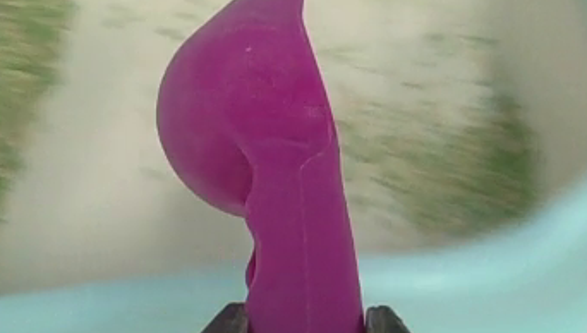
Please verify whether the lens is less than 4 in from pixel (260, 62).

No.

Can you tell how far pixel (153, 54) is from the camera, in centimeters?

52.3 cm.

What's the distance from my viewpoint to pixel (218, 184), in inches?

7.1 in.

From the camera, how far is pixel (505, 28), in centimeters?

51.7 cm.

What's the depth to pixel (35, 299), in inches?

12.6 in.

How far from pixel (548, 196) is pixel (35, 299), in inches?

12.3 in.

